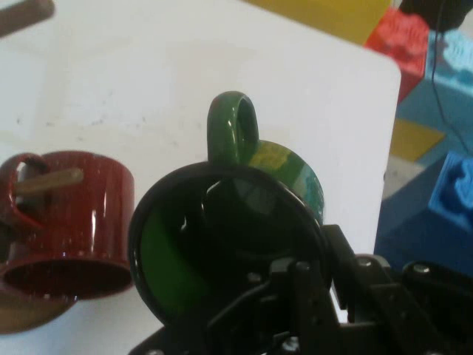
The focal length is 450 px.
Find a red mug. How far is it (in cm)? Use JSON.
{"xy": [68, 249], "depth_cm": 29.0}
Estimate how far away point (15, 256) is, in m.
0.286
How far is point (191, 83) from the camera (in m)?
0.550
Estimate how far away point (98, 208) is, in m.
0.321
